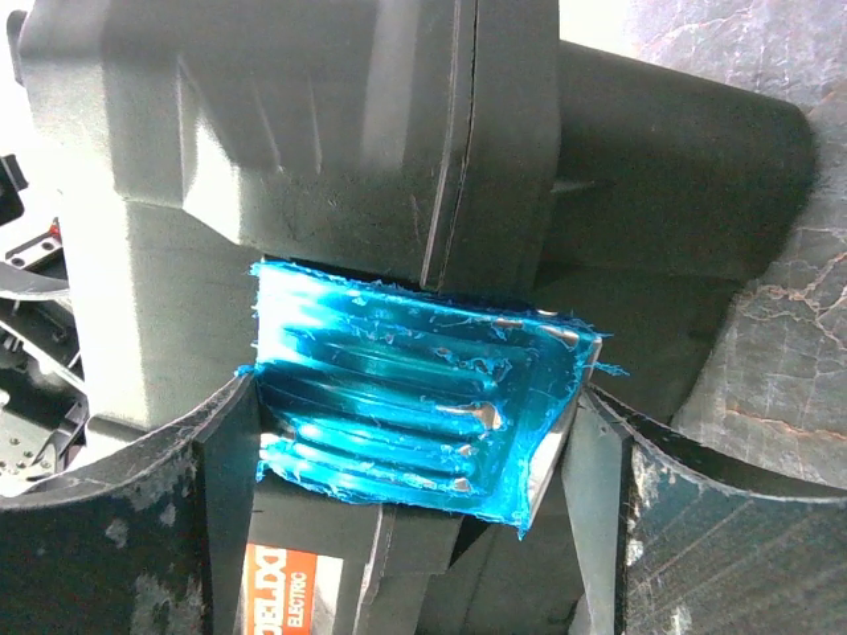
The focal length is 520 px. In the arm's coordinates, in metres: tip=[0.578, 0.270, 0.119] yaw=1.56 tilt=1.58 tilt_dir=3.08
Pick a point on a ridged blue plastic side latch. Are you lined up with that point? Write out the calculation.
Ridged blue plastic side latch: at (410, 397)
Where the gripper would land, going straight down: (724, 423)
Offset right in the picture: about 0.017 m (measured parallel to the ground, though from here the point appears left of the landing spot)
Offset up in the picture: about -0.018 m (measured parallel to the ground, though from here the point appears above the landing spot)
Picture right, in the arm's axes = (cos(yaw), sin(yaw)) = (cos(1.56), sin(1.56)) = (0.011, 1.000)
Picture up, in the arm's axes = (-sin(yaw), cos(yaw)) = (-1.000, 0.011)
Move = offset right * picture right + offset up * picture up = 0.017 * (0.011, 1.000) + (-0.018) * (-1.000, 0.011) = (0.018, 0.017) m
Target = tip + move = (0.578, 0.270) + (0.018, 0.017) = (0.596, 0.287) m
Distance to move = sqrt(0.018^2 + 0.017^2) = 0.025 m
Lined up (within 0.02 m)? 0.025 >= 0.02, so no
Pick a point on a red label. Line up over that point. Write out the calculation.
Red label: at (278, 574)
Where the gripper would land, going straight down: (724, 423)
Offset right in the picture: about -0.086 m
Offset up in the picture: about -0.030 m
Picture right, in the arm's axes = (cos(yaw), sin(yaw)) = (cos(1.56), sin(1.56)) = (0.011, 1.000)
Picture up, in the arm's axes = (-sin(yaw), cos(yaw)) = (-1.000, 0.011)
Move = offset right * picture right + offset up * picture up = -0.086 * (0.011, 1.000) + (-0.030) * (-1.000, 0.011) = (0.029, -0.086) m
Target = tip + move = (0.578, 0.270) + (0.029, -0.086) = (0.607, 0.184) m
Distance to move = sqrt(0.029^2 + (-0.086)^2) = 0.091 m
Already lined up (within 0.02 m)? 0.091 >= 0.02, so no
